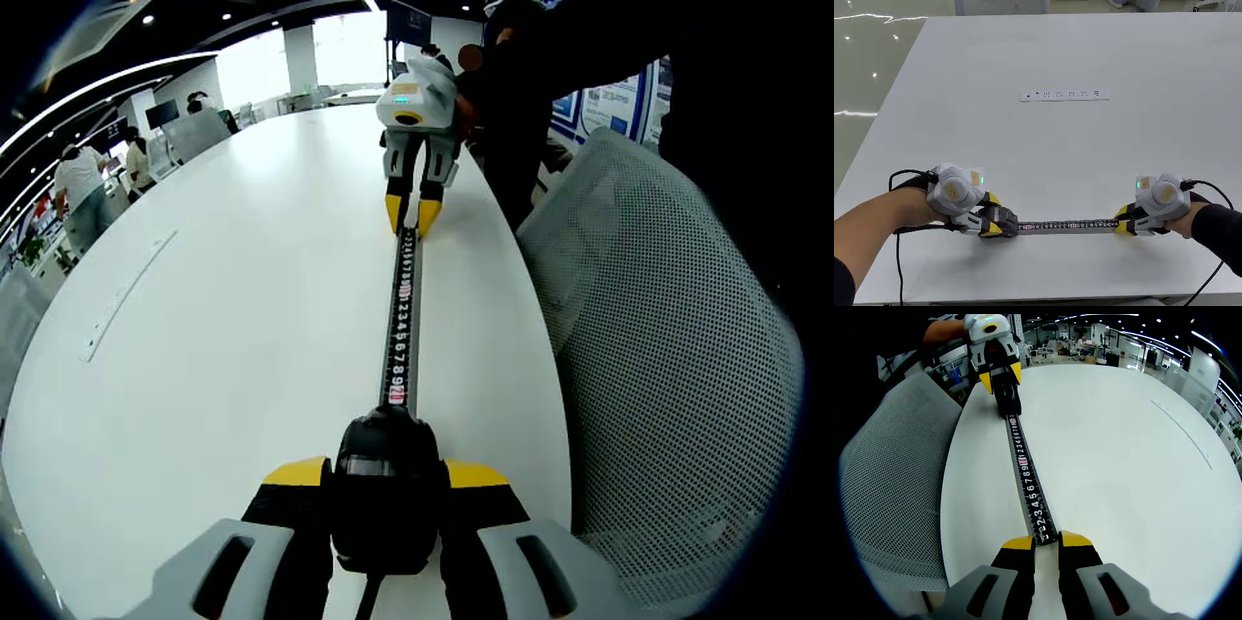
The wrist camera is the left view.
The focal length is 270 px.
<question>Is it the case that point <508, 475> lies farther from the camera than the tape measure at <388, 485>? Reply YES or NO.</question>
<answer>YES</answer>
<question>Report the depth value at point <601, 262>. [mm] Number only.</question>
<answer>207</answer>
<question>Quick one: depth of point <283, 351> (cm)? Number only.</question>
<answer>22.3</answer>
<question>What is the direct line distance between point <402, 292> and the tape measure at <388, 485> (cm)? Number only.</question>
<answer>19.7</answer>
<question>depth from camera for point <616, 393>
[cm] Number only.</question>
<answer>16.6</answer>
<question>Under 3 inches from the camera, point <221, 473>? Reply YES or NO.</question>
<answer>NO</answer>
